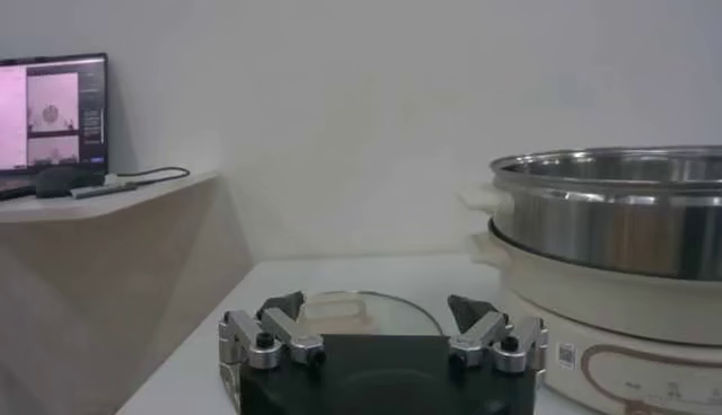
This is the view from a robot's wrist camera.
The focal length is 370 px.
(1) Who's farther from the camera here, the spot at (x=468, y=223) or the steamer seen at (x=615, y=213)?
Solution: It would be the spot at (x=468, y=223).
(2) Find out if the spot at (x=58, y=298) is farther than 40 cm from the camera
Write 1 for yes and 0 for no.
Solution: 1
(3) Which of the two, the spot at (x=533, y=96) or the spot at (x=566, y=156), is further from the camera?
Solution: The spot at (x=533, y=96) is the farther one.
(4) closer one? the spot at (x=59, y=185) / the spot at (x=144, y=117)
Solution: The spot at (x=59, y=185) is nearer.
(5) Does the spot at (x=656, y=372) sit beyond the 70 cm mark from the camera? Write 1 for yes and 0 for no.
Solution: 0
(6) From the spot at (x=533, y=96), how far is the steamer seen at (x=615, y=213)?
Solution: That's roughly 48.1 cm.
